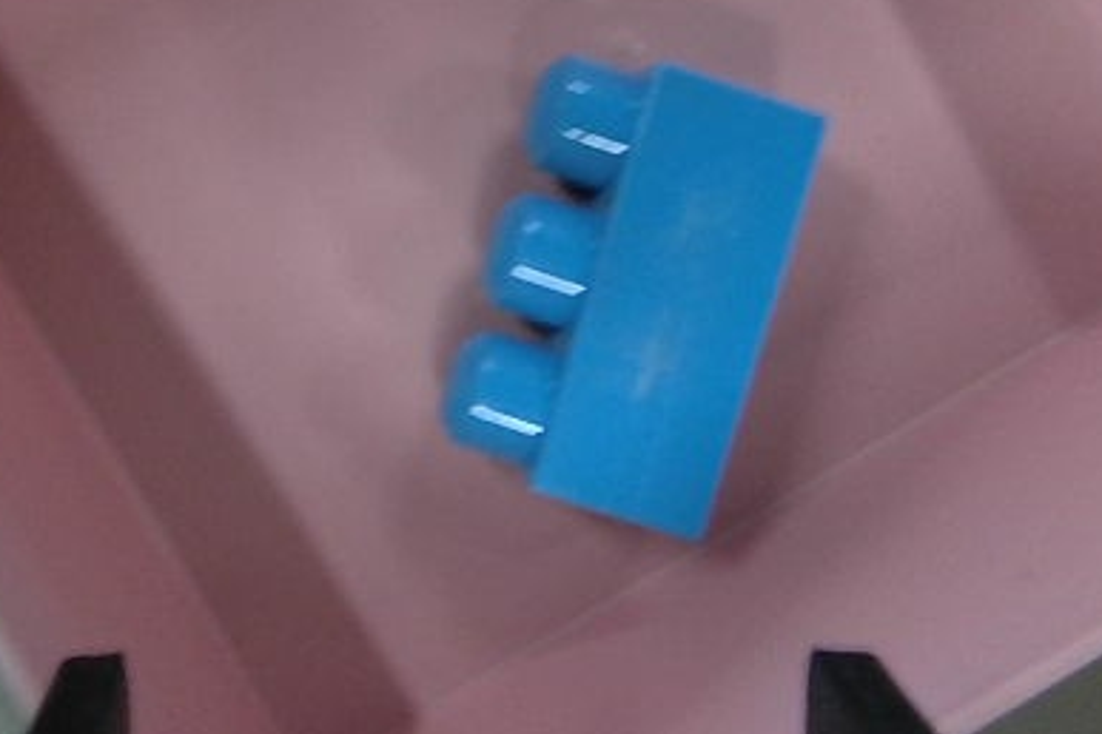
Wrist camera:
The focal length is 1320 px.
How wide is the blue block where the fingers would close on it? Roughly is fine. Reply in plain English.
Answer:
About 6 centimeters, judging by the image.
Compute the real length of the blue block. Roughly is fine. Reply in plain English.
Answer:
9 centimeters or so.
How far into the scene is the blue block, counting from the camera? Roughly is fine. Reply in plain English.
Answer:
Somewhere near 27 centimeters.
